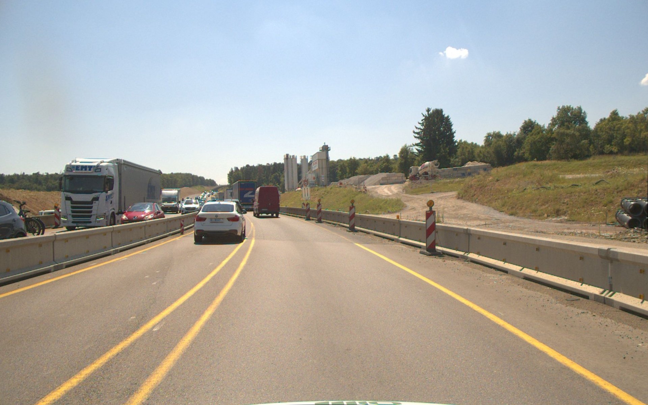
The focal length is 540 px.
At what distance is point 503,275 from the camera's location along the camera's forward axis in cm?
1103

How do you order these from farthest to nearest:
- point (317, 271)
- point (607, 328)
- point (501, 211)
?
point (501, 211), point (317, 271), point (607, 328)

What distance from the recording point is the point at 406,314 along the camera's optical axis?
7.43 metres

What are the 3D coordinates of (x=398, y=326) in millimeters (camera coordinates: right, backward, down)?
(846, -6638, 1475)

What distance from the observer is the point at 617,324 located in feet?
22.0

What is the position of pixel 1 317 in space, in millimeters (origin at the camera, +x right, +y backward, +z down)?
(-4480, -7452, 1546)

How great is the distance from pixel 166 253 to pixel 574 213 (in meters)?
31.8

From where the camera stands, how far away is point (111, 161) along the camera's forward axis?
1322 inches

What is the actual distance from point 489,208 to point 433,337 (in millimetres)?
45312

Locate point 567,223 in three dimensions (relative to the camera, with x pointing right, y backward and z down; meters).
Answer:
(15.98, -36.50, 1.53)

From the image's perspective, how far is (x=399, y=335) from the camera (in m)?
6.13

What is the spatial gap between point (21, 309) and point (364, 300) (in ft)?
16.5

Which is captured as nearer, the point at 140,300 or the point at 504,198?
the point at 140,300

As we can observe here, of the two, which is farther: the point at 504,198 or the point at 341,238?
the point at 504,198

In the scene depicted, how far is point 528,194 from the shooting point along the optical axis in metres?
46.4

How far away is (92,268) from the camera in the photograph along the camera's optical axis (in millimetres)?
13058

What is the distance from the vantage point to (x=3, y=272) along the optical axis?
10.3m

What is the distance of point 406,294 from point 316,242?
11.6 m

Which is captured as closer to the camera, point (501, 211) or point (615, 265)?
point (615, 265)

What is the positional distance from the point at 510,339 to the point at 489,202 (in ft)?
155

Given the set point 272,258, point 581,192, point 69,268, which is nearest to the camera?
point 69,268

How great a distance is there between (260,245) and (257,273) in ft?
24.8

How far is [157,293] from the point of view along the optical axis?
9.33 m
